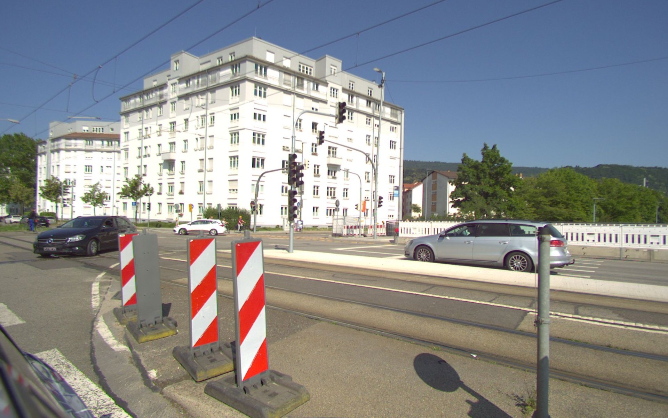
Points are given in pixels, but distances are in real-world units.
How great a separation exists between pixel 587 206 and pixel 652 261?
42084mm

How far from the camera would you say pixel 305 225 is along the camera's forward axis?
4640cm

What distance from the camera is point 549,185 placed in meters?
51.0

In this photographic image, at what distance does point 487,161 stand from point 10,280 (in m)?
42.1

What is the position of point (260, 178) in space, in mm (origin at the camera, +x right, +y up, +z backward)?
(-7140, 2958, -36207)

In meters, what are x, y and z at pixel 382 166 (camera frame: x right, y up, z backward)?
(8.81, 6.49, -56.44)

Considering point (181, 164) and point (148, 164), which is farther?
point (148, 164)

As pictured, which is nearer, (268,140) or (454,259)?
(454,259)

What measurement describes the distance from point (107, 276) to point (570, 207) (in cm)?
5461

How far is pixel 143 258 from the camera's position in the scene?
1181 centimetres

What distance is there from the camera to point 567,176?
2005 inches

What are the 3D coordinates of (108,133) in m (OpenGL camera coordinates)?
(-48.10, 15.63, -75.60)

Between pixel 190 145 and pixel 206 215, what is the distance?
35.8 ft

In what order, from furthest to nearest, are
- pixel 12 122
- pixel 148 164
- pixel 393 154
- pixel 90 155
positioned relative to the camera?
pixel 90 155 → pixel 393 154 → pixel 148 164 → pixel 12 122

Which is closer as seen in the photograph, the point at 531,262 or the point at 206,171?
the point at 531,262

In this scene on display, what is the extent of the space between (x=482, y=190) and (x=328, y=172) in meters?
21.8

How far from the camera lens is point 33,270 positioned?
9422mm

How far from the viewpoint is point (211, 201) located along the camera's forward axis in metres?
43.9

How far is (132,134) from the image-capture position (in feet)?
183

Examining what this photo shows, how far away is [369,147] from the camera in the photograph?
5432 centimetres

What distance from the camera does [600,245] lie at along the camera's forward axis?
50.7ft

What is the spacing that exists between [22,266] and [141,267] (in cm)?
387

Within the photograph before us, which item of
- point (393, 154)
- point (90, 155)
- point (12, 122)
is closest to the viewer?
point (12, 122)
